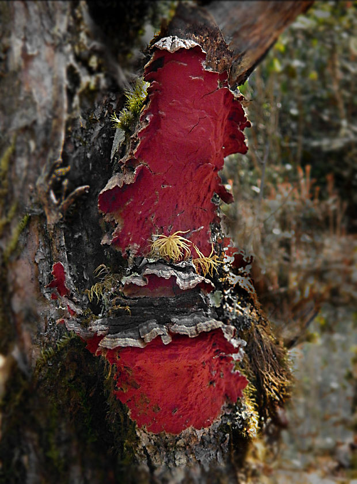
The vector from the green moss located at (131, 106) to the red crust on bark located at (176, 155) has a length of 47 mm.
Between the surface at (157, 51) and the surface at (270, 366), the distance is 289 mm.
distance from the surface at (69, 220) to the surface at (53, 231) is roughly 14 mm
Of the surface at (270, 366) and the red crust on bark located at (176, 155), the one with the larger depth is the surface at (270, 366).
